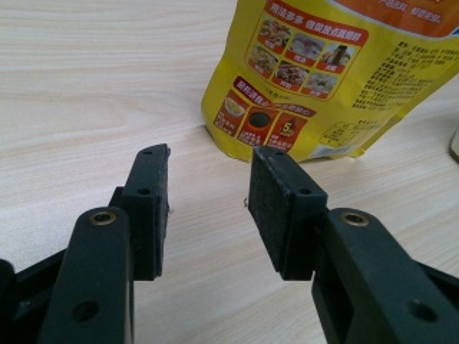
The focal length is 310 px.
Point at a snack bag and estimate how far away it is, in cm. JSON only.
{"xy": [333, 63], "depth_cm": 15.0}
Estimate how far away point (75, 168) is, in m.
0.168
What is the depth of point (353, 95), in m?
0.164
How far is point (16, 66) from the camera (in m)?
0.203
